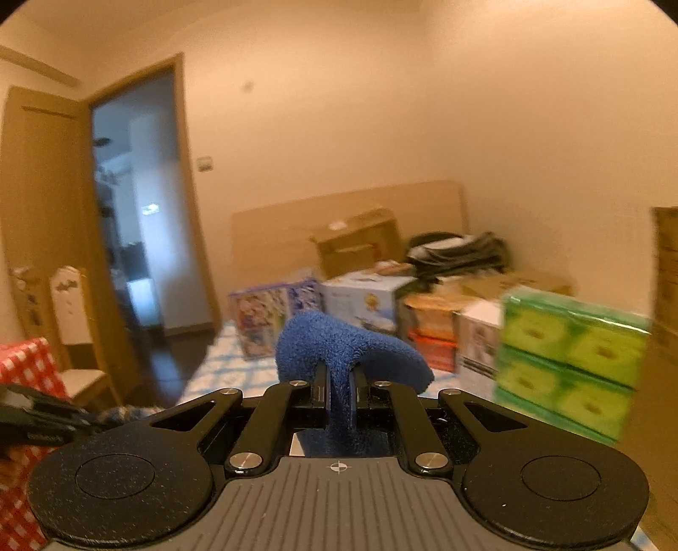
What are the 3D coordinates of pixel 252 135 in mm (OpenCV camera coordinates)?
(-500, -909, 1625)

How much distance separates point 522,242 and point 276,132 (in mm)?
1424

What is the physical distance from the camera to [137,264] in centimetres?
283.5

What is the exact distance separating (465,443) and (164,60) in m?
2.45

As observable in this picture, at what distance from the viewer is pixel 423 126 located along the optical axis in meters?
1.65

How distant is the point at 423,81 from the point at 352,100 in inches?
18.86

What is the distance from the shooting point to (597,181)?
2.328 ft

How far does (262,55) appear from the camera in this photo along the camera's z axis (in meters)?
1.51

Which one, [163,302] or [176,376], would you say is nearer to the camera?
[176,376]

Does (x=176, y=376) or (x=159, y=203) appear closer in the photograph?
(x=176, y=376)

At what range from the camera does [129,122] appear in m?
2.40

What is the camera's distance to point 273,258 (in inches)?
67.65

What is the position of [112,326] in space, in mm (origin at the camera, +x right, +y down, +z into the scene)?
(-1531, 227, 1737)

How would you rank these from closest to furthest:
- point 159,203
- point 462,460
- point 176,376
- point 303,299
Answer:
1. point 462,460
2. point 303,299
3. point 176,376
4. point 159,203

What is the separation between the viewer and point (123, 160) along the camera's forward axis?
258.7 centimetres

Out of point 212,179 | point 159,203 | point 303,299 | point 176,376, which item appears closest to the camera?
point 303,299

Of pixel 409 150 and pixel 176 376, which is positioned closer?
pixel 409 150

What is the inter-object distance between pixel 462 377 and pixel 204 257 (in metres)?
1.61

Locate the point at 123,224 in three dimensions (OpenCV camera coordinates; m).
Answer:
(-2.297, -0.733, 2.763)

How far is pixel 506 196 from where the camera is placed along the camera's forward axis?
4.189 feet

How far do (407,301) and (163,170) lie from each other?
2.89 m

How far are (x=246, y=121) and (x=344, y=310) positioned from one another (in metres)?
1.35

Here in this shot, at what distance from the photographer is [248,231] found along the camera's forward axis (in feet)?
5.54
